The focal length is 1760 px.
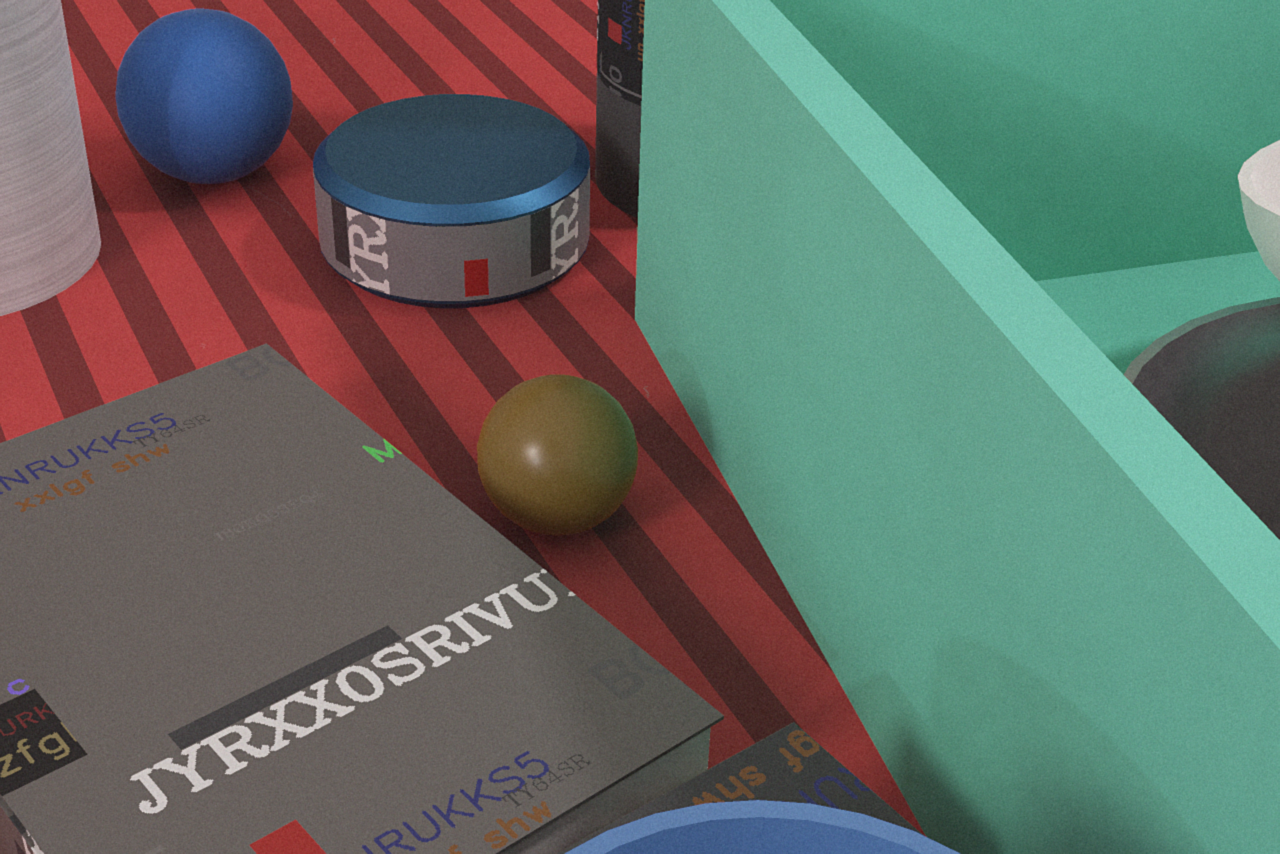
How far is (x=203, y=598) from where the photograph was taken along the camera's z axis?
37.3 cm

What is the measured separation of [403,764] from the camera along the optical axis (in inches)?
13.20

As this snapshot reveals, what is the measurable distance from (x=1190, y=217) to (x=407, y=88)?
287 millimetres

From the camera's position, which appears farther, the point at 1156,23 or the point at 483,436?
the point at 1156,23

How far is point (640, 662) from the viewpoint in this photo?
0.361m

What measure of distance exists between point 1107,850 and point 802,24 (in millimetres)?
258

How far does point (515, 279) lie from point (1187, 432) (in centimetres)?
19.8

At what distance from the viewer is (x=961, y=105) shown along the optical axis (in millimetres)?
502

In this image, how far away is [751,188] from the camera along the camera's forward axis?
0.409 meters

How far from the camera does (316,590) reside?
0.376 metres

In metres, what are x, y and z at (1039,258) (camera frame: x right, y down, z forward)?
(0.123, -0.052, 0.542)

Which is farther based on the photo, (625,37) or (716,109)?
(625,37)

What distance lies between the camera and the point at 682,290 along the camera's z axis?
475 mm

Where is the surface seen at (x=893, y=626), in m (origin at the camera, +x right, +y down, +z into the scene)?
(0.052, 0.041, 0.364)

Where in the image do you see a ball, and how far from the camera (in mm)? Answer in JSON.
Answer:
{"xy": [557, 454], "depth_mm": 415}

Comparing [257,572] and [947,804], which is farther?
[257,572]

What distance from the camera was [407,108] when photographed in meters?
0.562

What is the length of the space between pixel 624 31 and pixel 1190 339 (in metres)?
0.203
